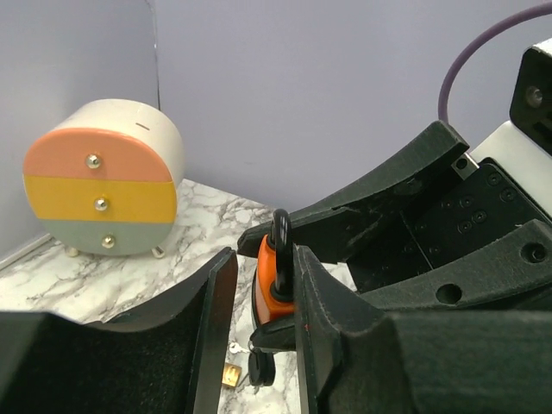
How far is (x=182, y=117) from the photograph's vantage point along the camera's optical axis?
87.2cm

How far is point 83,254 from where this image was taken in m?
0.623

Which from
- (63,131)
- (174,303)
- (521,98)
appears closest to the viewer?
(174,303)

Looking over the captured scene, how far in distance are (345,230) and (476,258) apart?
0.066 m

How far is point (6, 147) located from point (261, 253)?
23.60 inches

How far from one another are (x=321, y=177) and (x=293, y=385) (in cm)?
47.9

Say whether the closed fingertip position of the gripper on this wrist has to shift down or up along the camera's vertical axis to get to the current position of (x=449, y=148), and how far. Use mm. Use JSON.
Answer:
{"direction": "up", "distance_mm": 48}

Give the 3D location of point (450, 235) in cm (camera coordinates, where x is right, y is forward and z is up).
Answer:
(8.5, 16.7, -1.2)

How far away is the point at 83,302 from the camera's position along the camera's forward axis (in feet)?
1.768

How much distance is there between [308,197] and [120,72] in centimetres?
51.1

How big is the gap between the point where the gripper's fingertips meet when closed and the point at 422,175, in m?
0.088

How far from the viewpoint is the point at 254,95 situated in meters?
0.775

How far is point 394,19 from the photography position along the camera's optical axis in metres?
0.611

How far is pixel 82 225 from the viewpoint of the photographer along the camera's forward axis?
0.564 m

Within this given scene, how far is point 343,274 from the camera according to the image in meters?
0.685

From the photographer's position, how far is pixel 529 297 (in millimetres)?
124

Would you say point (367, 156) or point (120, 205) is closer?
point (120, 205)

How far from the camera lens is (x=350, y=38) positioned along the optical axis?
0.650 meters

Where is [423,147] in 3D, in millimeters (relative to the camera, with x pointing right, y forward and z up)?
(73, 169, 32)

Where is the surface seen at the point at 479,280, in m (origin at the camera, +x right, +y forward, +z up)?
(0.077, 0.129, -0.027)

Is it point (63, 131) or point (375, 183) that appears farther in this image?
point (63, 131)

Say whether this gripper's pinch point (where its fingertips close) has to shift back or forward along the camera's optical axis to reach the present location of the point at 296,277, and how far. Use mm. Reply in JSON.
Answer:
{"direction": "back", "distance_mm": 22}

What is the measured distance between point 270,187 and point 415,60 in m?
0.434

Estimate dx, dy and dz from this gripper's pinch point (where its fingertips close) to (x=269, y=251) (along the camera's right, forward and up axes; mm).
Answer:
(3, 4, 1)

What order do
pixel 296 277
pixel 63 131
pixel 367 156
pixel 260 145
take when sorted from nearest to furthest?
pixel 296 277 → pixel 63 131 → pixel 367 156 → pixel 260 145

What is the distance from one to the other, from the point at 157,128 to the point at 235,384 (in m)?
0.426
